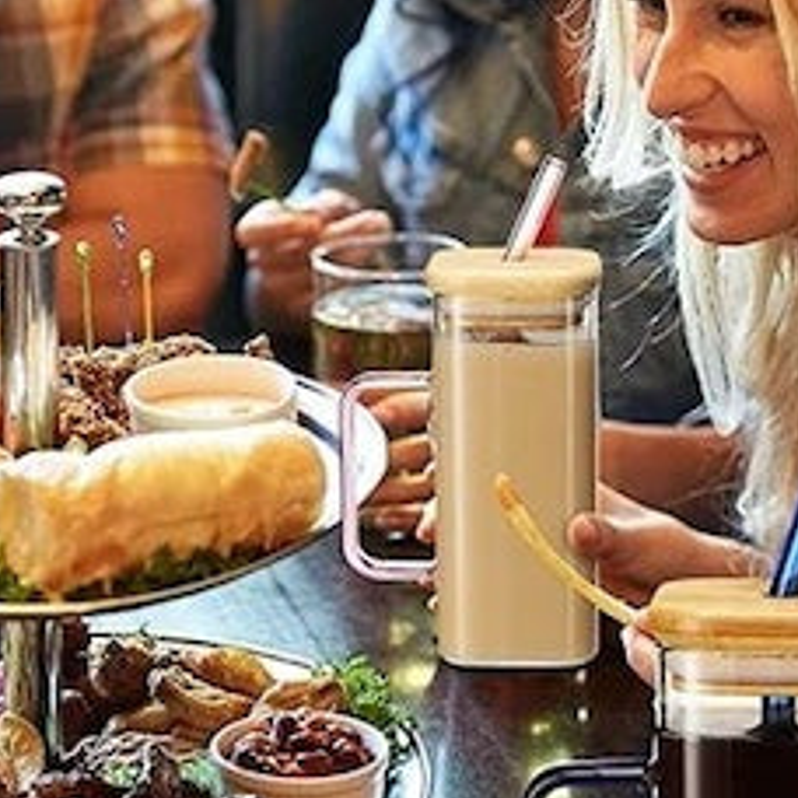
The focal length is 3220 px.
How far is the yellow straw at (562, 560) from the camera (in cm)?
143.0
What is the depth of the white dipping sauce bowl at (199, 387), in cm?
181.2
